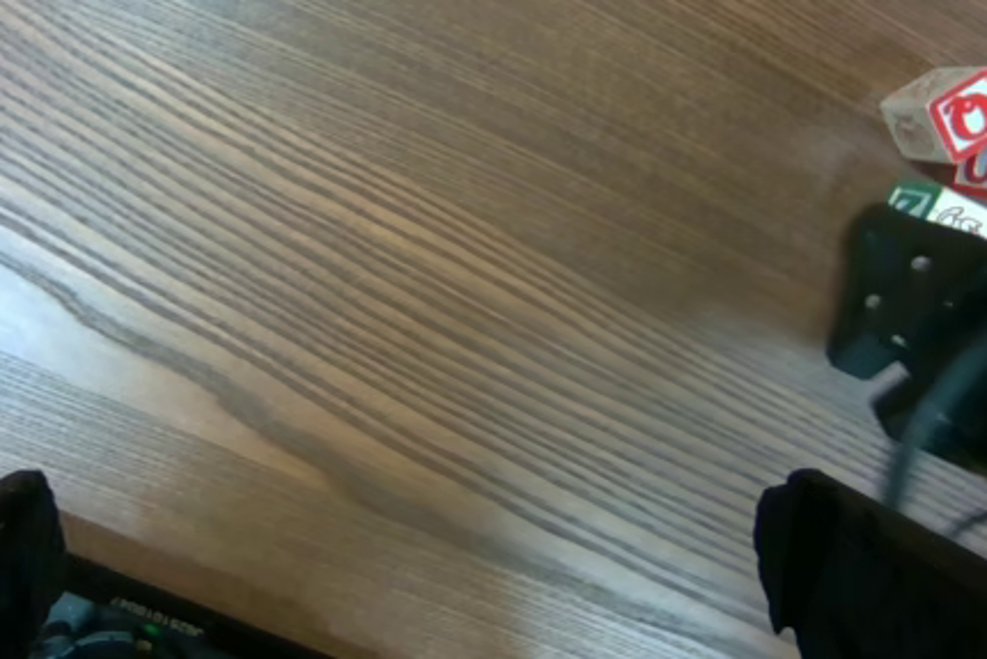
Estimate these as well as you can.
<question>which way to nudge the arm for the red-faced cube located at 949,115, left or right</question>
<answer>right</answer>
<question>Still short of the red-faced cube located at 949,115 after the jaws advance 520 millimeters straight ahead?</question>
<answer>no</answer>
